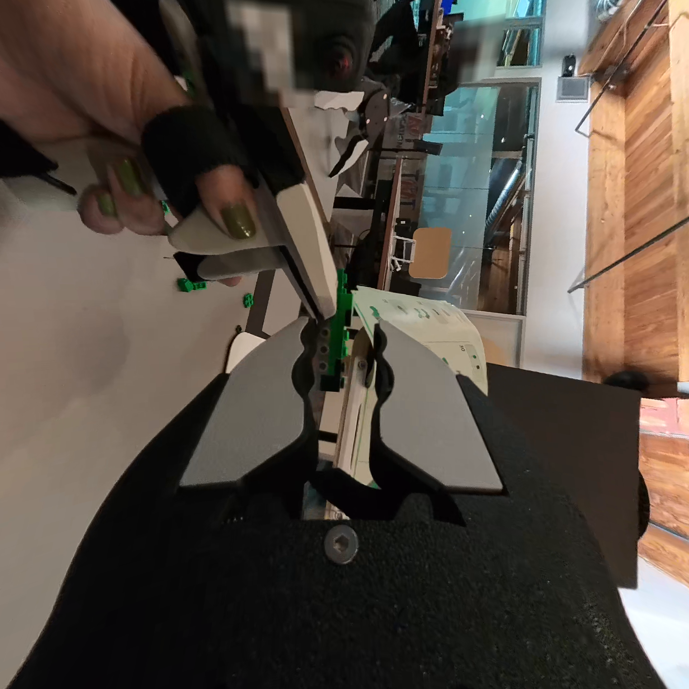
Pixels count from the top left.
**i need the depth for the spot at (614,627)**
44 millimeters

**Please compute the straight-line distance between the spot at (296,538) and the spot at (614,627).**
51 millimeters

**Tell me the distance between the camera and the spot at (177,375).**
288 millimeters

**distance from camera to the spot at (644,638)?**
1928 millimeters

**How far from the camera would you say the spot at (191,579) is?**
45 millimeters

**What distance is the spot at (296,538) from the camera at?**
50 millimeters

